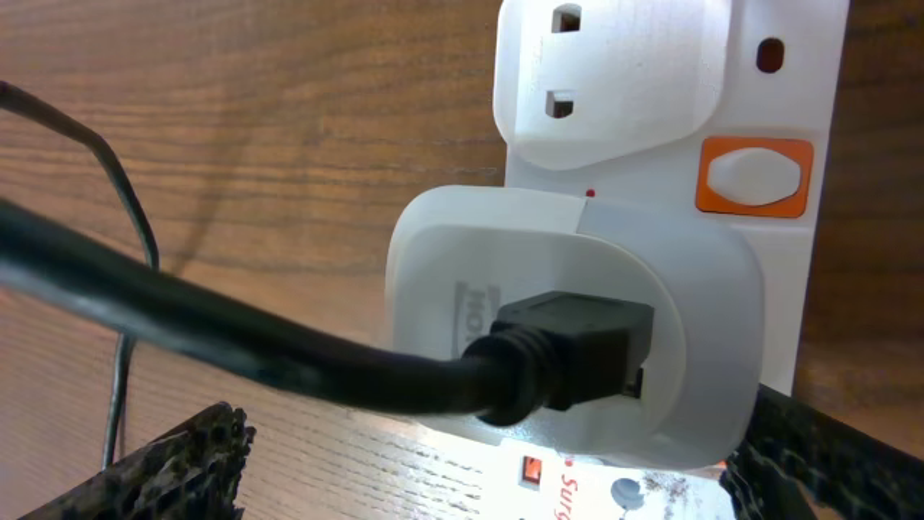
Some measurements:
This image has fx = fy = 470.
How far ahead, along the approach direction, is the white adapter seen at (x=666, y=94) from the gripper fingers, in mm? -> 28 mm
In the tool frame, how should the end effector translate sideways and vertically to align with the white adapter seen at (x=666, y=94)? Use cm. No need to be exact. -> Right: 4 cm and up: 6 cm
